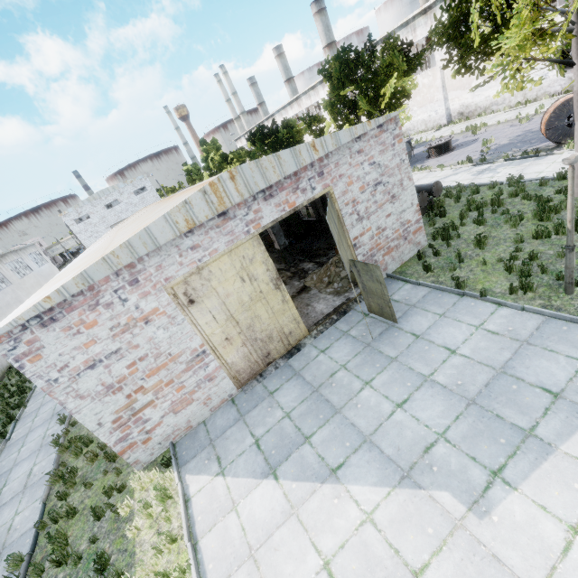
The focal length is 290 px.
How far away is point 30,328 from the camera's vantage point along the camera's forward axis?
6227 mm

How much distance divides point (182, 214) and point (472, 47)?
10127 mm

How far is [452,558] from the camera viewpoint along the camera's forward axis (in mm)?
4188

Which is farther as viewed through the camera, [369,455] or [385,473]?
[369,455]

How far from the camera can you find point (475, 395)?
5.98 meters

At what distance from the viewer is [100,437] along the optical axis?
741cm

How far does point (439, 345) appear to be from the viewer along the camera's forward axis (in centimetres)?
739

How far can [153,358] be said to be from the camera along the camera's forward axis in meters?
7.59

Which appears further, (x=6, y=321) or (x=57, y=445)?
(x=57, y=445)

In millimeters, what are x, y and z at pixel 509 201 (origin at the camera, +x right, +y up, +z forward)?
(9049, 3572, 11844)

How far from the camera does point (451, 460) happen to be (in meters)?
5.20

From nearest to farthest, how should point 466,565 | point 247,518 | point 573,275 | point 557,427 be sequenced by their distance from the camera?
point 466,565 < point 557,427 < point 247,518 < point 573,275

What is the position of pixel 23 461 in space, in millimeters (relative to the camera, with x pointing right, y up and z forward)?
(-10066, -6511, 10938)

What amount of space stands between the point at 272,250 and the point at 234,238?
10740mm

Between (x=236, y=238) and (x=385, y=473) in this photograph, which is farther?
(x=236, y=238)

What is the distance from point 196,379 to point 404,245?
8757mm

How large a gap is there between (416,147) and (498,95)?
61.6ft

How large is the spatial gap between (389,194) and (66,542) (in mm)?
13506

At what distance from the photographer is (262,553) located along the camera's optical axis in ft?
17.1

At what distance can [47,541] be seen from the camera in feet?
24.3

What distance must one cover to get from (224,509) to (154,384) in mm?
3481

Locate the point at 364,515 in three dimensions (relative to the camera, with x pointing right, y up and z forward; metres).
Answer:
(1.32, -3.96, 5.06)

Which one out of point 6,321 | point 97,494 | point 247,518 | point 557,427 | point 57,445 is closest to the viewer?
point 557,427
